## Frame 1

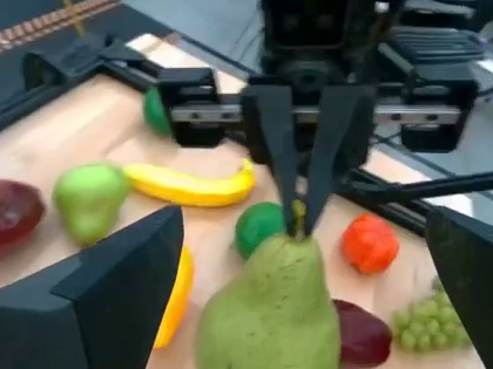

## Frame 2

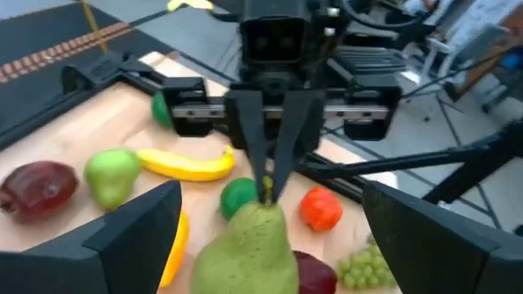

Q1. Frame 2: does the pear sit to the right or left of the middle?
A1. Left

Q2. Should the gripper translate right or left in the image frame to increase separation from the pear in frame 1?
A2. Right

